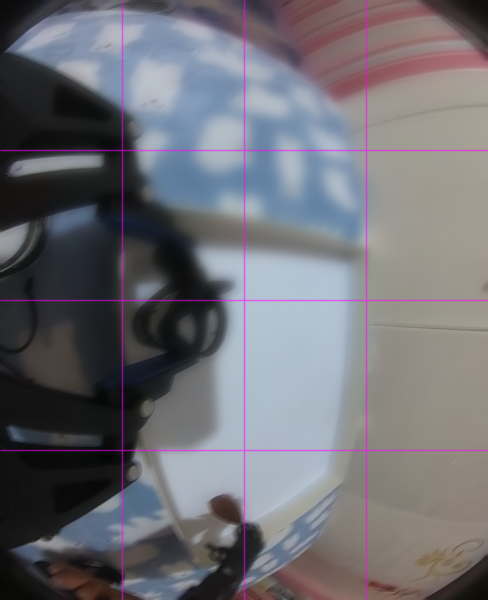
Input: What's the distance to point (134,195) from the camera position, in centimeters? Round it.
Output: ~7 centimetres
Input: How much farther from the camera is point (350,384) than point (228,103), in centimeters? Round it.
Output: ~10 centimetres
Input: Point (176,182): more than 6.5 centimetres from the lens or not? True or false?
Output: true
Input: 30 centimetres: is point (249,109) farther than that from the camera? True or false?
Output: false
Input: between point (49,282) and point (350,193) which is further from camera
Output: point (350,193)
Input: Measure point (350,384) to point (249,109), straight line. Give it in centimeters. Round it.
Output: ~32 centimetres
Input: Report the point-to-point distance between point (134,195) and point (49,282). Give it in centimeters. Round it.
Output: ~8 centimetres
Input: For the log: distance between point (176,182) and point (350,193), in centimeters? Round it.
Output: ~24 centimetres
